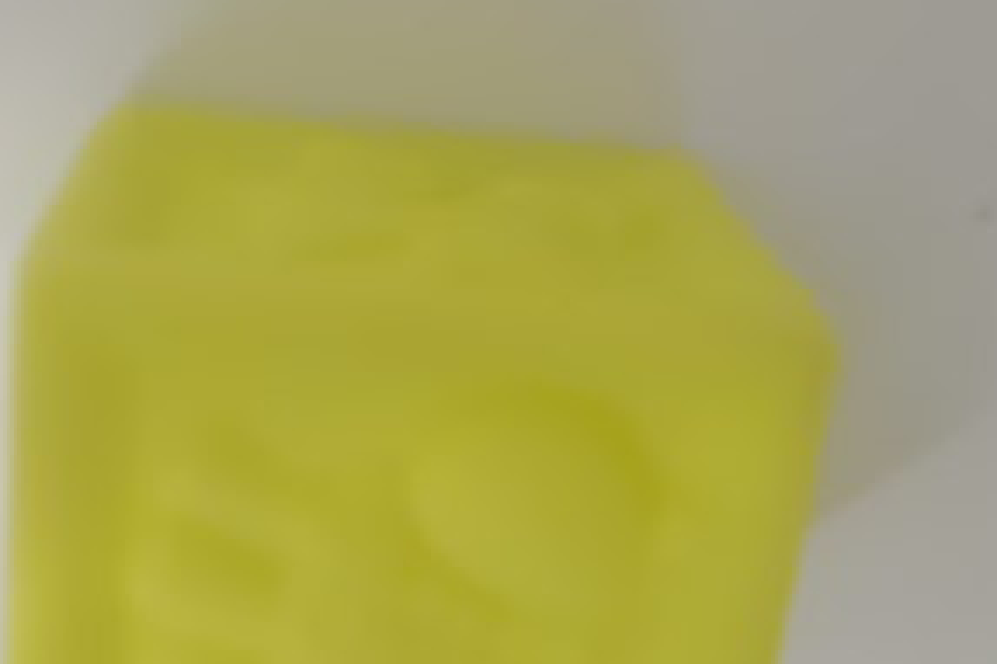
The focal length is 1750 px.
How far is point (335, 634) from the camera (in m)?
0.12
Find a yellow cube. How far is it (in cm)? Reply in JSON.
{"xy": [418, 432], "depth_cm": 11.5}
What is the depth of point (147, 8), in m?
0.16
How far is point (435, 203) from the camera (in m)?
0.14
